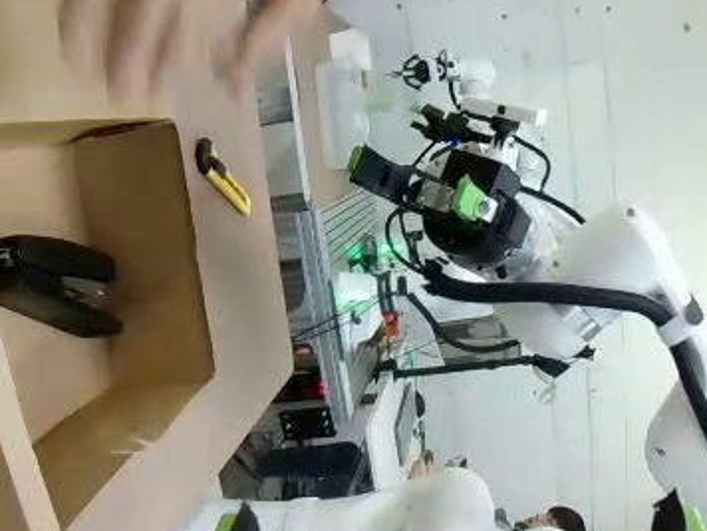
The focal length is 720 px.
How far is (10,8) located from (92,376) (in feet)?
0.892

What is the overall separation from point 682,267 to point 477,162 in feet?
9.714

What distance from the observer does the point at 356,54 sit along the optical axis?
6.996 feet

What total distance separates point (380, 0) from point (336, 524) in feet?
8.948

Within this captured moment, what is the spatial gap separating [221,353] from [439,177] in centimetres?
29.2

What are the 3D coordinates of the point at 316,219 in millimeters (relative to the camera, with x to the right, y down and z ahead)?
(-88, -109, 1709)

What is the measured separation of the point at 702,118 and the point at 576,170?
65.2cm

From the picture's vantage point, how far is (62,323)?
17.40 inches

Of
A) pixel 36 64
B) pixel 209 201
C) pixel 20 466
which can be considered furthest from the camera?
pixel 209 201

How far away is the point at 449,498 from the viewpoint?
2.622 ft

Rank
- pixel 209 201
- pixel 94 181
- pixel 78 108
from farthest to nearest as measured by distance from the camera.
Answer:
pixel 209 201, pixel 94 181, pixel 78 108

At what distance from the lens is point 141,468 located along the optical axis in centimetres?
54.2

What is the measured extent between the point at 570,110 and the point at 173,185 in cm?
290.7

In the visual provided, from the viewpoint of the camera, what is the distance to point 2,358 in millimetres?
274

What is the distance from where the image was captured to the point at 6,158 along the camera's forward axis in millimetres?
413

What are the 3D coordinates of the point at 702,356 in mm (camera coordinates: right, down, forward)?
(329, 85, 623)

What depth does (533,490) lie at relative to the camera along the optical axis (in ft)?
11.763

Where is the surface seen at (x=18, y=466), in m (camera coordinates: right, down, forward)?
(-0.143, 0.082, 0.274)

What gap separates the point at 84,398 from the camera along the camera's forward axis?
474mm

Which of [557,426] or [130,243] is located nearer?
[130,243]

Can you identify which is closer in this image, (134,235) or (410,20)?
(134,235)

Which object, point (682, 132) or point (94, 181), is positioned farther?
point (682, 132)

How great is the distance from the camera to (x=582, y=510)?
3.578 meters
